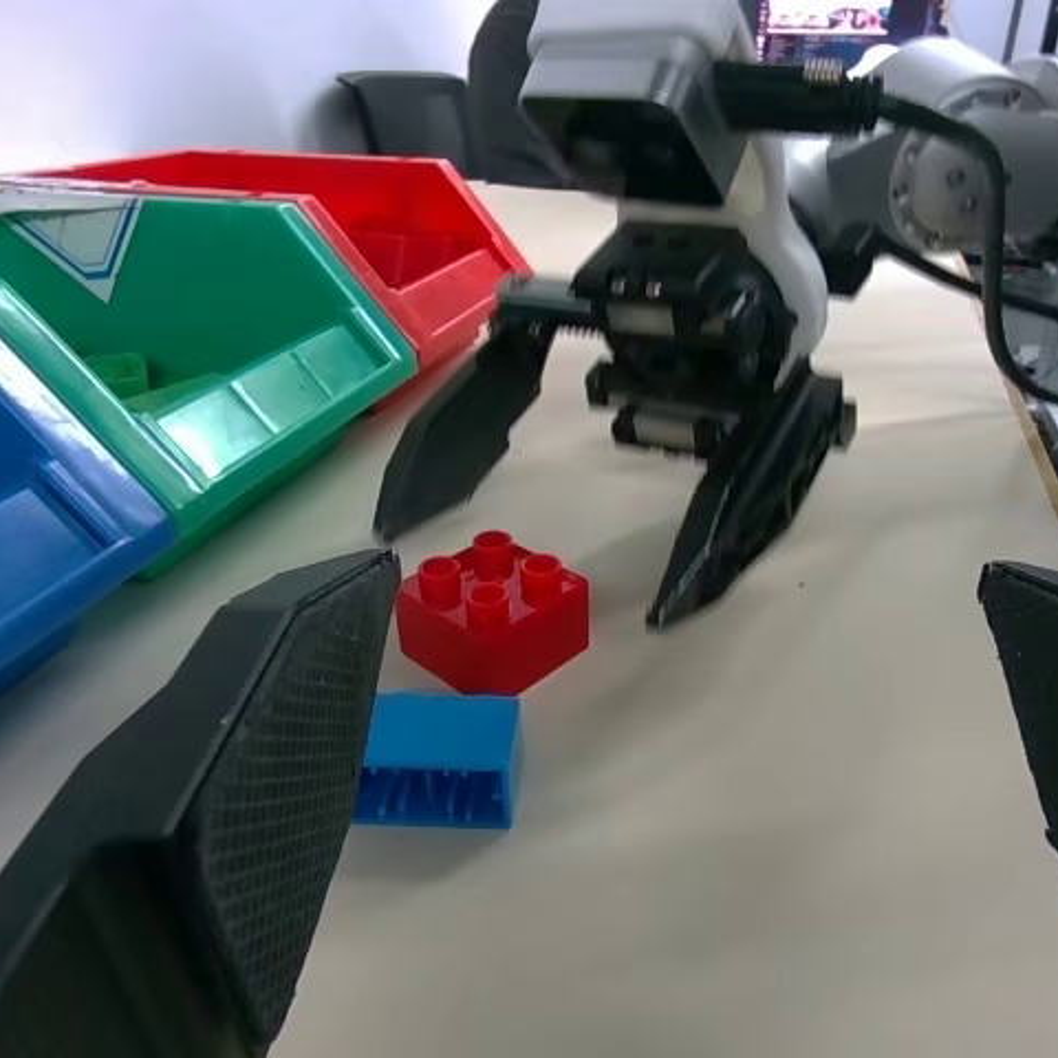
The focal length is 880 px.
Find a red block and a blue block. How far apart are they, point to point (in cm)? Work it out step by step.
Red block: at (492, 616), depth ~ 18.5 cm
Blue block: at (444, 750), depth ~ 15.5 cm
Offset across the image ~ 2.2 cm
Depth offset = 18.5 - 15.5 = 3.0 cm
Distance = sqrt(offset across the image**2 + depth offset**2) = sqrt(2.2**2 + 3.0**2) = 3.7 cm
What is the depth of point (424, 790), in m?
0.162
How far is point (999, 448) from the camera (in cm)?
31.7
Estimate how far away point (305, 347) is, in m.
0.266
